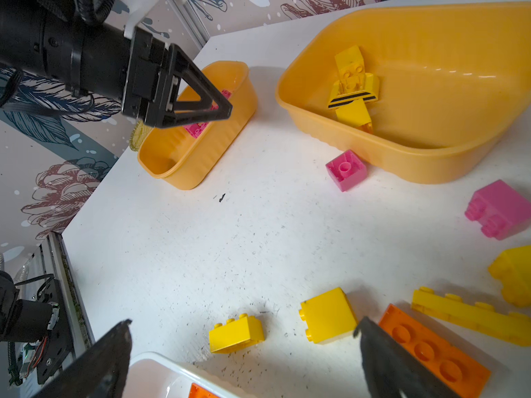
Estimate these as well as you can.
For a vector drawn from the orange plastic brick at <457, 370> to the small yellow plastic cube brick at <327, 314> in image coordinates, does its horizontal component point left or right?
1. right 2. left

2.

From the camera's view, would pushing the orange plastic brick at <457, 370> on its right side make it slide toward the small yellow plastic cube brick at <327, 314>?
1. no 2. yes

2.

